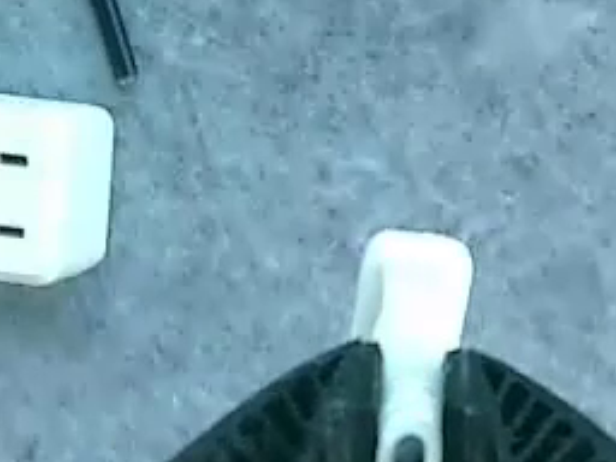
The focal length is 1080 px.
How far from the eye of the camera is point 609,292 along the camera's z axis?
18.7cm

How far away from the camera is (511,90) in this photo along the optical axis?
18.4 cm

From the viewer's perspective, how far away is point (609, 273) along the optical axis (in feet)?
0.612

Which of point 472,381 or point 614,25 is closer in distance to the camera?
point 472,381

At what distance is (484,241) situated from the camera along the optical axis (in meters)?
0.189

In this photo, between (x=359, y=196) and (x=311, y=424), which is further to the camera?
(x=359, y=196)

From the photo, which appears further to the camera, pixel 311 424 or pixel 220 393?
pixel 220 393

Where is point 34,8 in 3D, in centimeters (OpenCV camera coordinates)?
(-4.7, -3.9, 19.8)

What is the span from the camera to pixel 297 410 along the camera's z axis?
11.8cm

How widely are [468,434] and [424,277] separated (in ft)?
0.110

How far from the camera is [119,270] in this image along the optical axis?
0.204 m

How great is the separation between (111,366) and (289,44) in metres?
0.067

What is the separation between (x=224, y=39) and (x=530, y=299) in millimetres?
70

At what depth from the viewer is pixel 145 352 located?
205mm

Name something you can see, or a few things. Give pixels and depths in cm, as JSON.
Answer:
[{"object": "small white two-prong plug", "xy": [410, 287], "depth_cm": 14.7}]

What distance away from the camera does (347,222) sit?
0.193 meters

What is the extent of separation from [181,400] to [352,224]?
0.150ft

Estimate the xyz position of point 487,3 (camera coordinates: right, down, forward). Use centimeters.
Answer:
(3.0, -3.9, 18.2)
